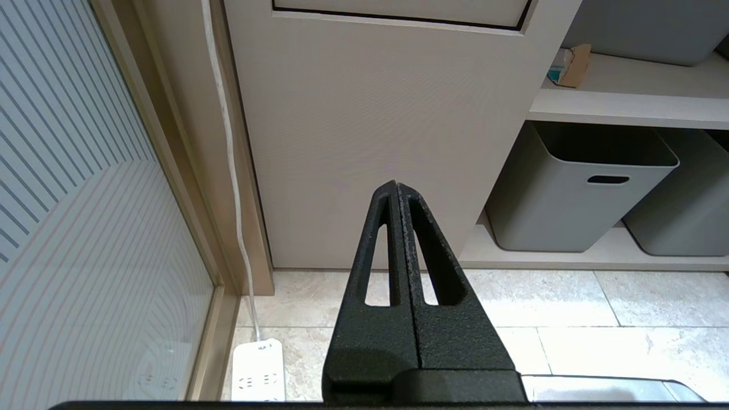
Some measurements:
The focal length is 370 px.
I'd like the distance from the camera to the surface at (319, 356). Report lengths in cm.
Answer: 71.6
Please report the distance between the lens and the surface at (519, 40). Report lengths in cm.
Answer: 43.7
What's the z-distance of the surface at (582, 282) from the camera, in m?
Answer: 0.872
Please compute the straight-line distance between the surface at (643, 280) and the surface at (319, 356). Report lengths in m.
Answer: 0.794
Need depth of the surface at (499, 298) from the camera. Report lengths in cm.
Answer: 82.4
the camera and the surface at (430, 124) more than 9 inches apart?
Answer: Yes.
